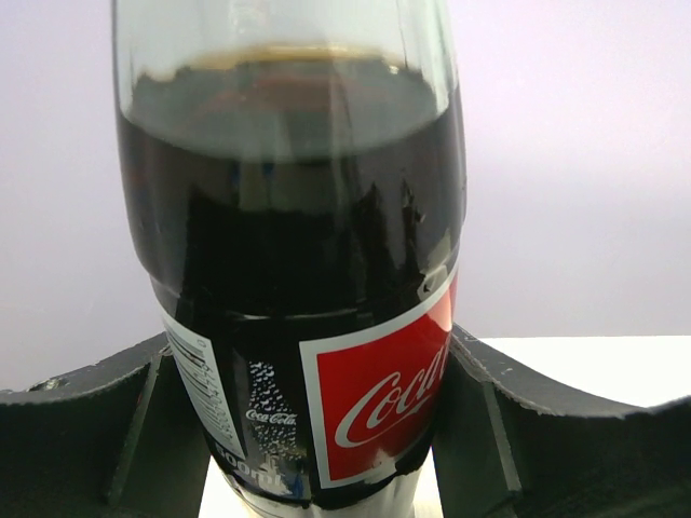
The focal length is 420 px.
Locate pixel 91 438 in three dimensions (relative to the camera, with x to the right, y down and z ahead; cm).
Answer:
(-3.9, 2.7, 6.4)

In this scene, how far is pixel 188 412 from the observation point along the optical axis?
103mm

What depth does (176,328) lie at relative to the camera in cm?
6.9

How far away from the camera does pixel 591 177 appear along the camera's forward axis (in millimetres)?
364

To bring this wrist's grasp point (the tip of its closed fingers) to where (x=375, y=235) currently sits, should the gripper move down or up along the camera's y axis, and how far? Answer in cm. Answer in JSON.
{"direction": "up", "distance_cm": 2.1}

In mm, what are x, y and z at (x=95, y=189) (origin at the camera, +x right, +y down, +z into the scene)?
(-180, -53, 304)

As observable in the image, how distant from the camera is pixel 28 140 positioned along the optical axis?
29.4 centimetres

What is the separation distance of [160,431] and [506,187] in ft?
1.194

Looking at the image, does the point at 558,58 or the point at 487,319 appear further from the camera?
the point at 487,319

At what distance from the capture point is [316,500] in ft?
0.290

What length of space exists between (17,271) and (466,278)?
0.411 m

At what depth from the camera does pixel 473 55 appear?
0.327 metres

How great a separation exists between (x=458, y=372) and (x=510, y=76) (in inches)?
12.31

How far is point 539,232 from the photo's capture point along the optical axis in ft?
1.318

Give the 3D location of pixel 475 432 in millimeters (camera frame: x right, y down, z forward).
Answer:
(25, 33, 81)

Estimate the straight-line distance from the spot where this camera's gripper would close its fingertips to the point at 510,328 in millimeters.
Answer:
380

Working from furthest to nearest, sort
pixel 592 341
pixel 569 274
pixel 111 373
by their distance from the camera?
1. pixel 569 274
2. pixel 592 341
3. pixel 111 373

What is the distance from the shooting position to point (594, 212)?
38.0 cm

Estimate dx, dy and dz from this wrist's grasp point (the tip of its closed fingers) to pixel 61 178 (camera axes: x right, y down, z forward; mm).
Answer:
(-199, -78, 154)

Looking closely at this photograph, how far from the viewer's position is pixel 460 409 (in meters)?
0.091

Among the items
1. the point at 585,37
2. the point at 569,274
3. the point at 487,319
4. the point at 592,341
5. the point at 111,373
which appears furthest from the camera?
the point at 487,319

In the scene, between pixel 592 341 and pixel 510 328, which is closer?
pixel 592 341

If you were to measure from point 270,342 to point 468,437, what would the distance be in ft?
0.164

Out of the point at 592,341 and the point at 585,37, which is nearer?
the point at 592,341

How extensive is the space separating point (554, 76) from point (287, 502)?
13.96 inches

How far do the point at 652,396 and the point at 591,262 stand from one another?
185mm

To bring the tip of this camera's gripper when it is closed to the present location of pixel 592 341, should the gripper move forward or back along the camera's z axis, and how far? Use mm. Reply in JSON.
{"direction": "forward", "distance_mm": 136}
